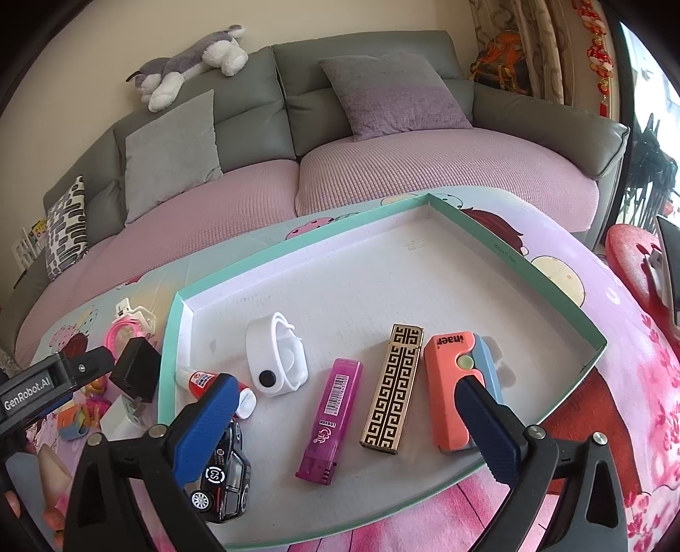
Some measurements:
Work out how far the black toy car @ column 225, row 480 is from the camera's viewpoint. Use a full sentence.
The distance from the camera to the black toy car @ column 225, row 480 is 0.11 meters.
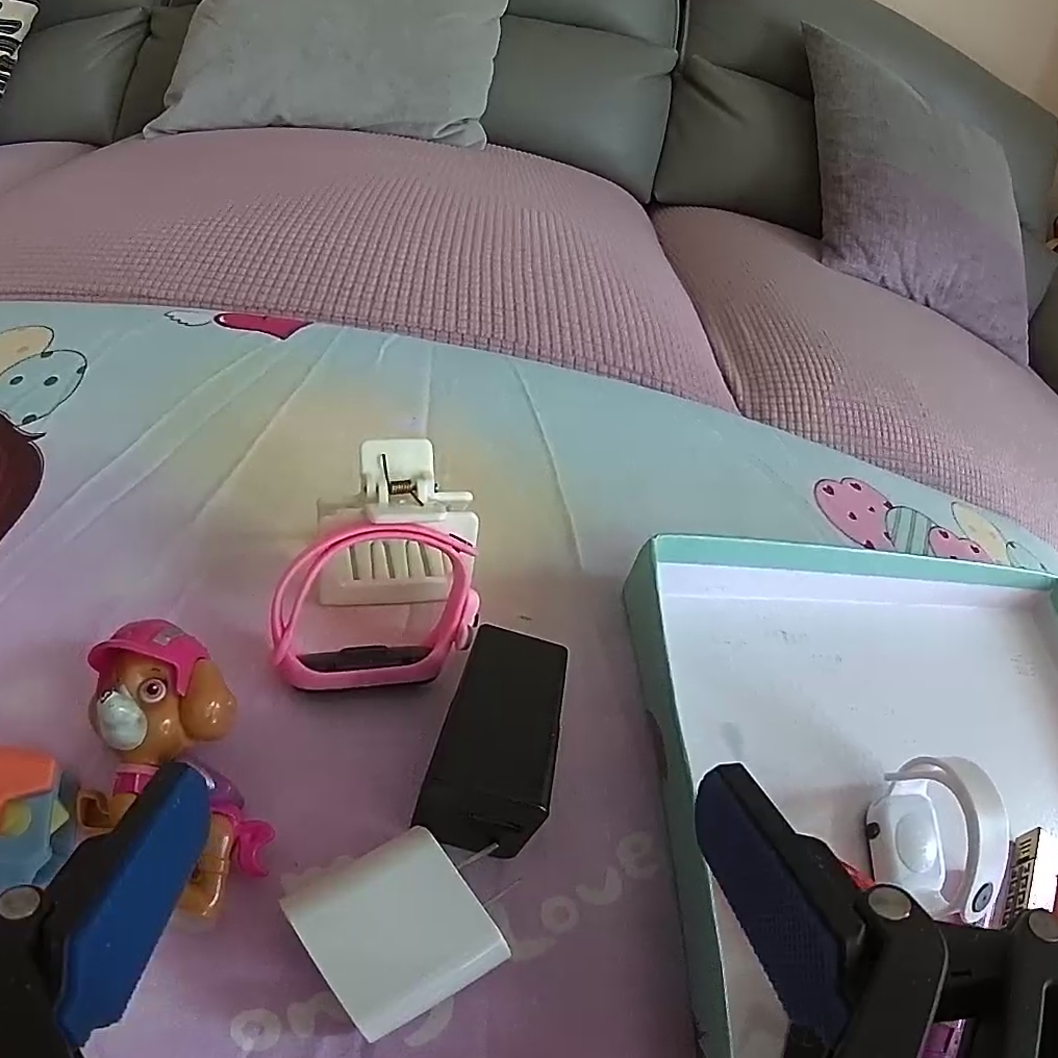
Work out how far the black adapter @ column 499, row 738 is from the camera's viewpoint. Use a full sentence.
The distance from the camera to the black adapter @ column 499, row 738 is 0.15 meters.
